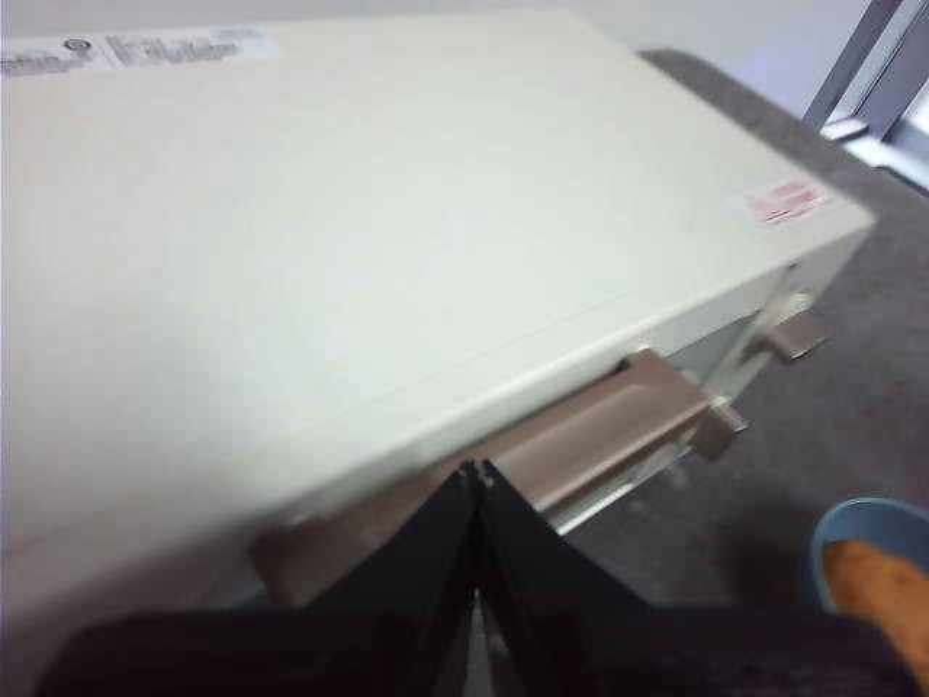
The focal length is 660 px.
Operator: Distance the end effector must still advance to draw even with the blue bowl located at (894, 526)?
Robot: 218 millimeters
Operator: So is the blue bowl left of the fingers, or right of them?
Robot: Right
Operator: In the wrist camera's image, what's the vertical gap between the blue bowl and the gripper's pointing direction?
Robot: Down 159 millimeters
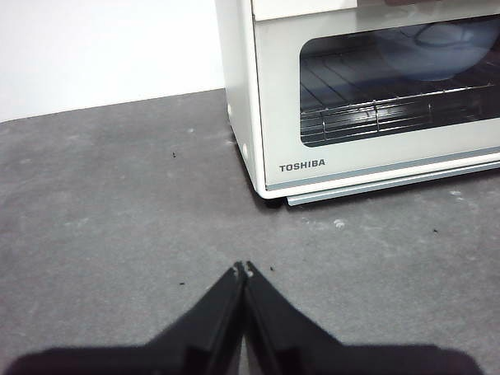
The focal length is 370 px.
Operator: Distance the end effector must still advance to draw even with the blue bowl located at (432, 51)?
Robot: 215 millimeters
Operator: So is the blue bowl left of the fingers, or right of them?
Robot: Right
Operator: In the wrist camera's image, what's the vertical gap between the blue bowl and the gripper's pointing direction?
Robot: Up 76 millimeters
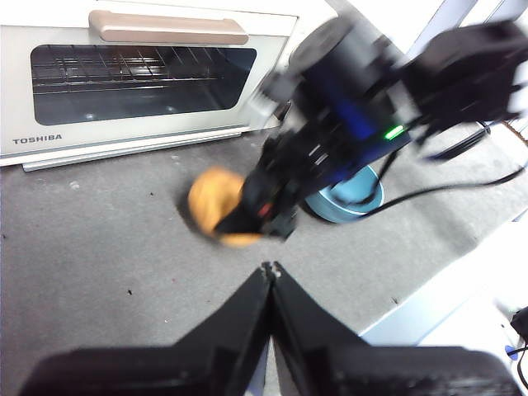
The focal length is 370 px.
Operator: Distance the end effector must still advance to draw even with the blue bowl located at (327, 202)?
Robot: 333 millimeters
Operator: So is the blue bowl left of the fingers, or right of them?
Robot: Right
